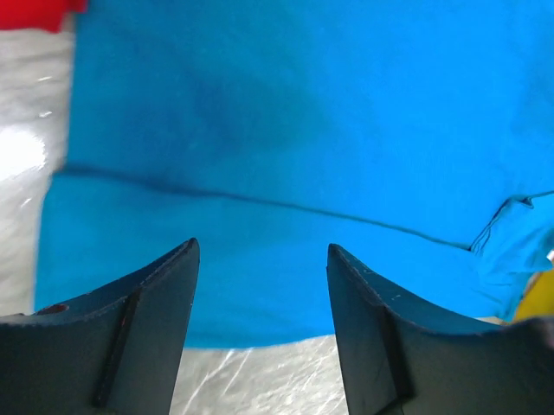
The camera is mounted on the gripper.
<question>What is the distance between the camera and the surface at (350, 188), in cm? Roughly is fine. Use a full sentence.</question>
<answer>The camera is separated from the surface at (350, 188) by 24 centimeters.</answer>
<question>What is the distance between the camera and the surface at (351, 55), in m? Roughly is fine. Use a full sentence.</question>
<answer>From the viewpoint of this photo, the surface at (351, 55) is 0.19 meters away.</answer>
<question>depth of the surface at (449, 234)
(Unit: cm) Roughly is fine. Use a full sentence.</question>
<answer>The surface at (449, 234) sits 34 centimeters from the camera.</answer>
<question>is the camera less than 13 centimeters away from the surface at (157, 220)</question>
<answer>No</answer>
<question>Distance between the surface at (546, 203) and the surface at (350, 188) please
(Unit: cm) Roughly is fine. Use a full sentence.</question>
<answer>The surface at (350, 188) lies at a distance from the surface at (546, 203) of about 32 centimeters.</answer>
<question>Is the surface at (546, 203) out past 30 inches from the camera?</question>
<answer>No</answer>
